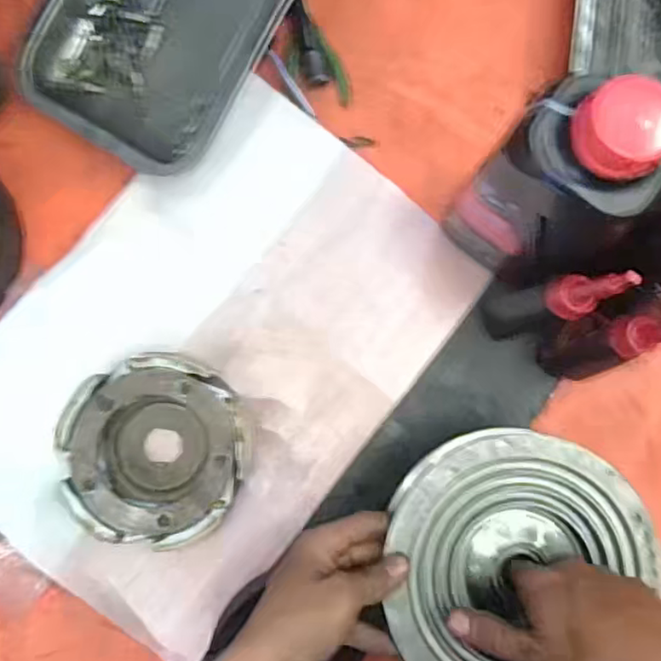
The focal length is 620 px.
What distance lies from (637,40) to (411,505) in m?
0.44

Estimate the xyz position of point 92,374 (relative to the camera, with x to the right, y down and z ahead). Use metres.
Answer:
(-0.178, 0.032, 0.473)

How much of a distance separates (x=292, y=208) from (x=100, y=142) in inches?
6.28

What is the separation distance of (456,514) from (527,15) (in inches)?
16.42

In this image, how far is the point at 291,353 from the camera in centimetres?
50.1

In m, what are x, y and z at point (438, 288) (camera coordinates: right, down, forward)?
(0.089, -0.035, 0.510)

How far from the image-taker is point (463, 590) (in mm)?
412

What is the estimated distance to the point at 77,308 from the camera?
47.6 centimetres

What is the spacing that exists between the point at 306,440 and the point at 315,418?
19mm

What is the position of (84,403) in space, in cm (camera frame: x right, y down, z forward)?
(-18.2, 5.3, 47.0)

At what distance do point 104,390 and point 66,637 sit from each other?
197 millimetres

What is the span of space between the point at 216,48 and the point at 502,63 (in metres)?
0.24

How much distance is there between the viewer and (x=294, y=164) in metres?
0.51

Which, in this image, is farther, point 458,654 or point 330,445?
point 330,445

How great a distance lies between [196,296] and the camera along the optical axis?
497mm

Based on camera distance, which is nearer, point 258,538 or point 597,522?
point 597,522

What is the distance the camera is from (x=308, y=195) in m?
0.51

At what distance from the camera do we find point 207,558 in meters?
0.49

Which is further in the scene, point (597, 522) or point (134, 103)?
point (134, 103)

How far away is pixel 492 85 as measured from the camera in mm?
526

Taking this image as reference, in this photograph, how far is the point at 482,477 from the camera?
410mm
